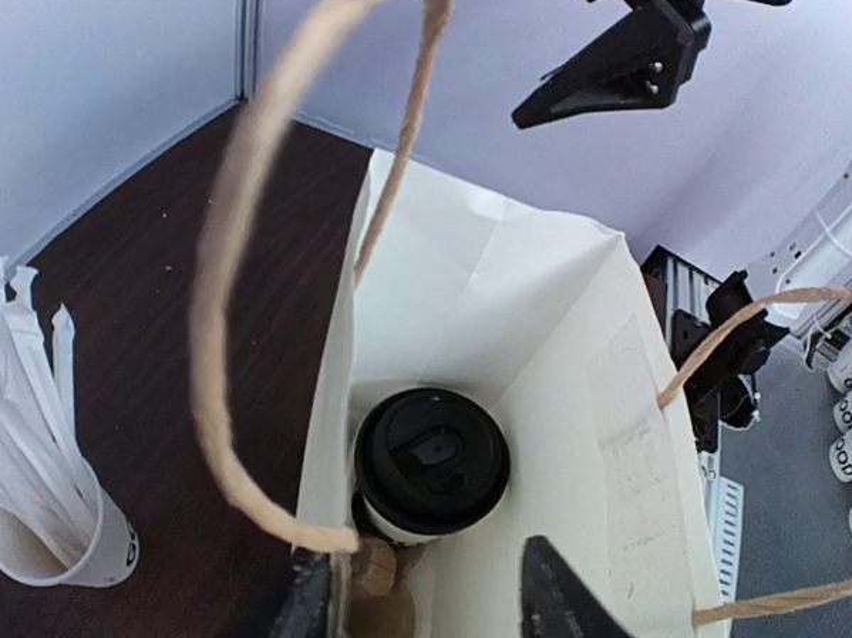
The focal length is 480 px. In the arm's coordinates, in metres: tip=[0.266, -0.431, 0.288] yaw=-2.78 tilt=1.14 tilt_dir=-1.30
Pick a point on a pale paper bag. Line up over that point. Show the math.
Pale paper bag: pixel (512, 304)
Where the gripper would land: (350, 622)
Error right in the picture ≈ 0.052 m
Error up in the picture ≈ 0.130 m
Picture right, in the arm's axes = (cos(yaw), sin(yaw)) = (cos(-2.78), sin(-2.78)) = (-0.935, -0.354)
Picture up, in the arm's axes = (-sin(yaw), cos(yaw)) = (0.354, -0.935)
Move = error right · picture right + error up · picture up = 0.052 · (-0.935, -0.354) + 0.130 · (0.354, -0.935) = (-0.003, -0.140) m
Goal = tip + move = (0.266, -0.431) + (-0.003, -0.140) = (0.263, -0.571) m
Distance to move = √((-0.003)² + (-0.140)²) = 0.140 m
Already lined up (within 0.02 m)? 0.140 ≥ 0.02, so no
